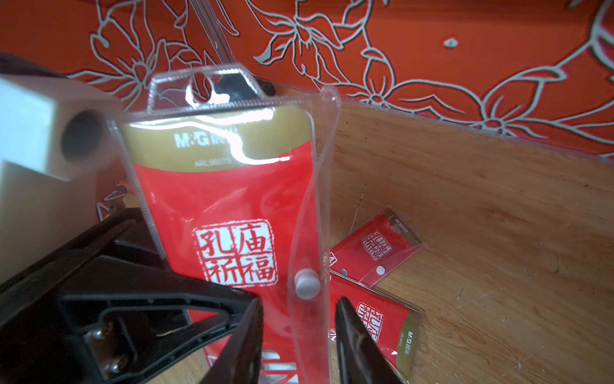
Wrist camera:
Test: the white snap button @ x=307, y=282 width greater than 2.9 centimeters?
No
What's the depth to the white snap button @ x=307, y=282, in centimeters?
10.3 centimeters
